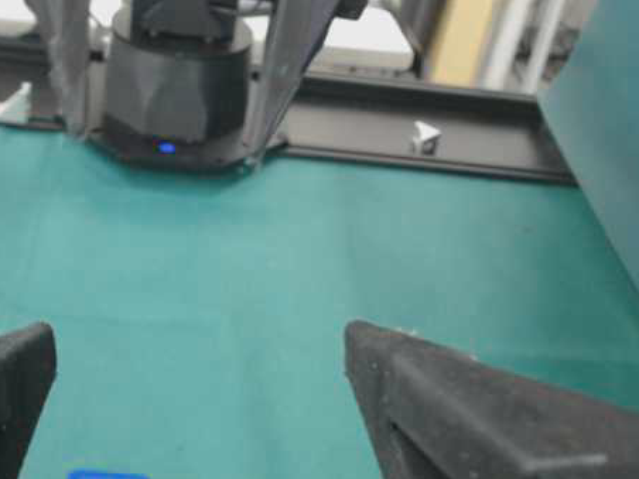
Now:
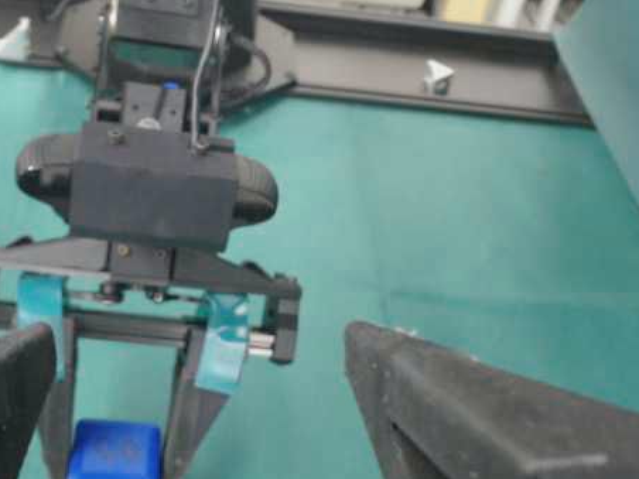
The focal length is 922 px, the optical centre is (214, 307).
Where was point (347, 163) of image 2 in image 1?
[337, 221]
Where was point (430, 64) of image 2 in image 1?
[418, 125]
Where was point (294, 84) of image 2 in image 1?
[286, 144]
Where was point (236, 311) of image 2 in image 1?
moved
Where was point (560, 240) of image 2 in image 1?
[545, 295]
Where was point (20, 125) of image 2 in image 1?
[20, 185]
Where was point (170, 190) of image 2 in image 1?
moved
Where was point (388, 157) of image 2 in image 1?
[377, 215]
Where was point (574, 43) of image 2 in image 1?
[557, 104]
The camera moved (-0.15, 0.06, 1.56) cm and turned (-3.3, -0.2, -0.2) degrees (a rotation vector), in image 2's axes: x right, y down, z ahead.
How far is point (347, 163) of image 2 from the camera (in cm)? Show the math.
In image 1: (337, 221)
Lens distortion: small
With the camera's turn undone = (337, 221) rotated by (3.3, 0.2, 0.2) degrees = (342, 167)
Shift in x = 342 - 347 = -5 px, too small to triangulate
Depth ≈ 68.0 cm
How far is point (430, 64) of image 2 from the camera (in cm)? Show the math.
In image 1: (418, 125)
Lens distortion: small
With the camera's turn undone = (418, 125) rotated by (3.3, 0.2, 0.2) degrees = (425, 70)
Shift in y = 70 - 64 = 6 px, too small to triangulate
Depth ≈ 78.8 cm
